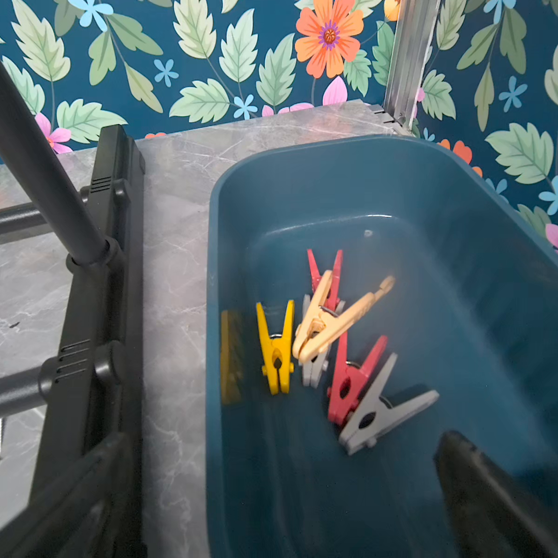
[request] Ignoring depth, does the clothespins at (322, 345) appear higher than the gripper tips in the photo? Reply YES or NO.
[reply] YES
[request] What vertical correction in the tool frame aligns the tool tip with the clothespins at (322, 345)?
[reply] 3.5 centimetres down
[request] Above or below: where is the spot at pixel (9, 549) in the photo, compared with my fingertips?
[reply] below
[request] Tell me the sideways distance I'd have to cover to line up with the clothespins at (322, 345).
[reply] 2.8 centimetres right
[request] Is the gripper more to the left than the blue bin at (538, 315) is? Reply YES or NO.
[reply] YES
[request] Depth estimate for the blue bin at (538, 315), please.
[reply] 16.3 centimetres
